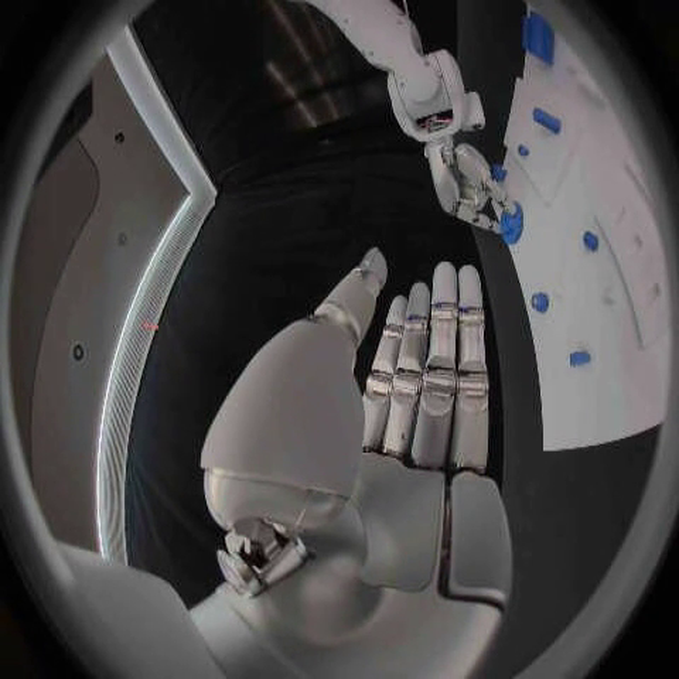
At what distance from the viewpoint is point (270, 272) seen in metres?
0.76

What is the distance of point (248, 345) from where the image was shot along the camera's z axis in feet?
2.13

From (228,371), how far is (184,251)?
0.97m

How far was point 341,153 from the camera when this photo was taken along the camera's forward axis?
103.7cm

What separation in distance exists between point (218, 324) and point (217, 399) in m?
0.26

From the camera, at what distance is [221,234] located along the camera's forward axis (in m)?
0.98

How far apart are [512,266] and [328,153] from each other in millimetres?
1230

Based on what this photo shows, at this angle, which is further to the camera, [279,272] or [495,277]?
[279,272]

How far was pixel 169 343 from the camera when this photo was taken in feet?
2.54

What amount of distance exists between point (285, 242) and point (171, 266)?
88.6 centimetres

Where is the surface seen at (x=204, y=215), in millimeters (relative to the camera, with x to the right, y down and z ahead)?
(-1041, -732, 1127)

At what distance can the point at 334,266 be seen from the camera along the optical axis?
702 mm

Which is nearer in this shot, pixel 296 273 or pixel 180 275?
pixel 296 273

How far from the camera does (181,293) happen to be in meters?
0.88

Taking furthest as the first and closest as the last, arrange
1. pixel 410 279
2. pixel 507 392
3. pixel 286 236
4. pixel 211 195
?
pixel 211 195, pixel 286 236, pixel 410 279, pixel 507 392

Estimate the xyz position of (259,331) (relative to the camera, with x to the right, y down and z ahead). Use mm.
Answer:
(-300, -16, 660)

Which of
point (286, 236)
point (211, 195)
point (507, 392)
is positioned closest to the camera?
point (507, 392)

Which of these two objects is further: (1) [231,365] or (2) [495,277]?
(1) [231,365]

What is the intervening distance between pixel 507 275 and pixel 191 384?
1032 mm

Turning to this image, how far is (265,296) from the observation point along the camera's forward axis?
717 millimetres

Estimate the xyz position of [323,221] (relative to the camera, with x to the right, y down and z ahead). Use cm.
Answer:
(-8.8, -42.1, 81.7)

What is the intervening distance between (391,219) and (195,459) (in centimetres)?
108.3

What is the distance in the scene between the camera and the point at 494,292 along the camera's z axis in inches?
12.63
